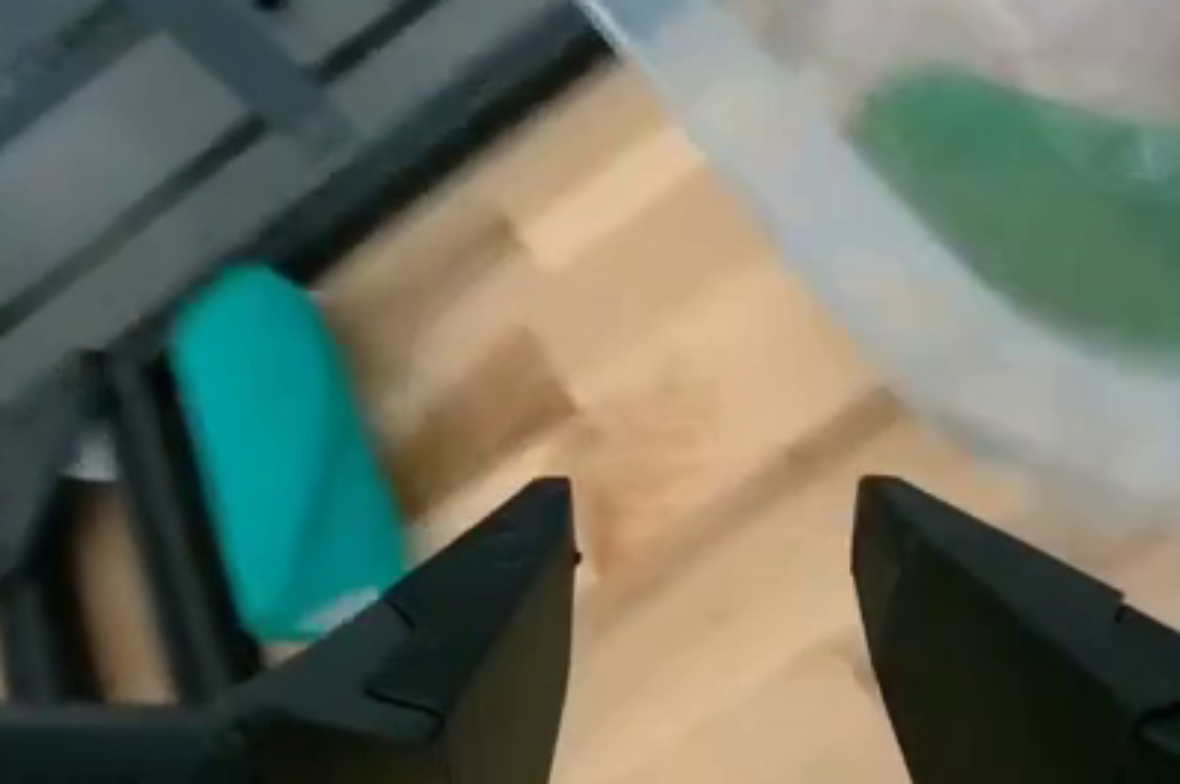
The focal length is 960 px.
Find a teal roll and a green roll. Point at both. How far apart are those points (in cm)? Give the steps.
Teal roll: pixel (283, 485), depth ≈ 27.0 cm
Green roll: pixel (1080, 203), depth ≈ 25.3 cm
Offset in the image plane ≈ 23.0 cm
Depth offset = 27.0 - 25.3 = 1.7 cm
Distance = √(offset in the image plane² + depth offset²) = √(23.0² + 1.7²) = 23.1 cm
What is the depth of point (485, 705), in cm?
6.7
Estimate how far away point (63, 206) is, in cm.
158.4
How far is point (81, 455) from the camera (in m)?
0.312
